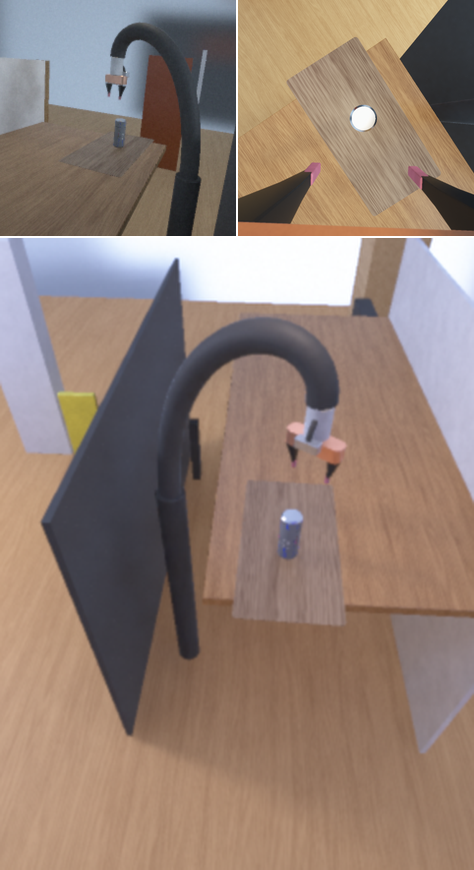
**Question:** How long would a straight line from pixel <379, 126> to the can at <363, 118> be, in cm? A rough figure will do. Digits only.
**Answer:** 15

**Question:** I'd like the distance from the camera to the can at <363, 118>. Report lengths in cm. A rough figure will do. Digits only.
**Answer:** 20

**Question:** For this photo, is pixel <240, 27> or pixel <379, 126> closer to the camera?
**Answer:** pixel <379, 126>

